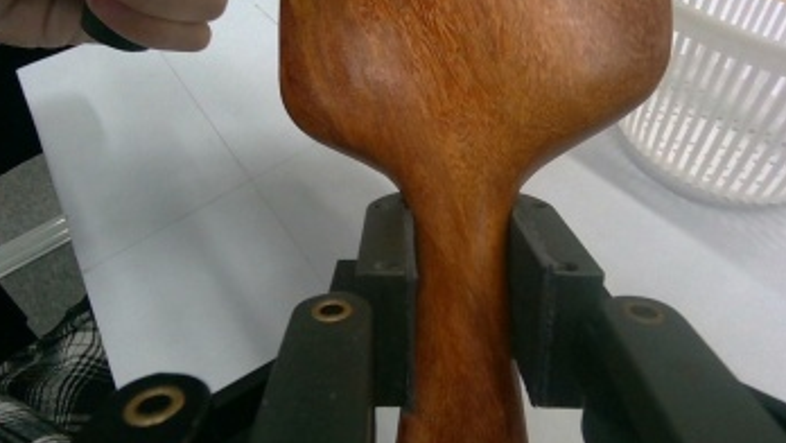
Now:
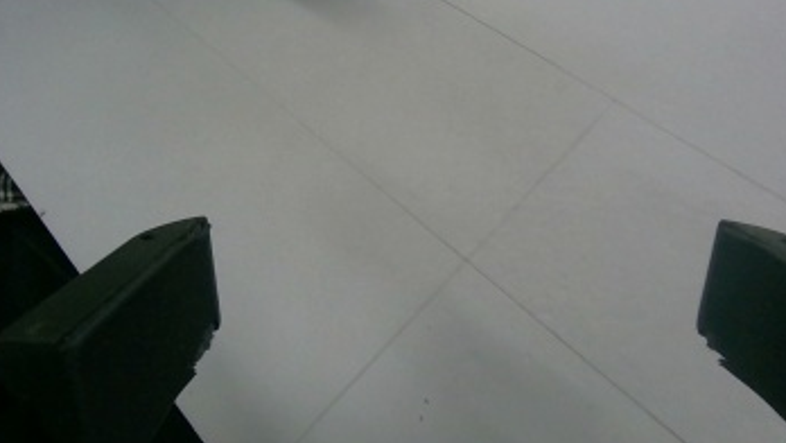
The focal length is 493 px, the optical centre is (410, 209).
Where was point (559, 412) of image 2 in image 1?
out of view
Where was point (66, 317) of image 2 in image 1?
on the gripper
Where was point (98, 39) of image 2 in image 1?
[249, 298]
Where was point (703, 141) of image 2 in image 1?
out of view
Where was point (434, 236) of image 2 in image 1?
out of view
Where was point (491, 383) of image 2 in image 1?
out of view
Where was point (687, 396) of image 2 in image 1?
out of view
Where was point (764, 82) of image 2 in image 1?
out of view
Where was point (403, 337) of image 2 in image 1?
out of view
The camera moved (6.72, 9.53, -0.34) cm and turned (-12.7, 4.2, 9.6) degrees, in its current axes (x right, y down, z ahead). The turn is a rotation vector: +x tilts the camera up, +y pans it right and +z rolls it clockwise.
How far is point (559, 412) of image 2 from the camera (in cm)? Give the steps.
In image 1: out of view, so can't triangulate
Depth ≈ 16.0 cm
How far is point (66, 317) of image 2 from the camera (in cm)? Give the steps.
In image 1: it moves with the camera, so can't triangulate
Depth ≈ 6.0 cm
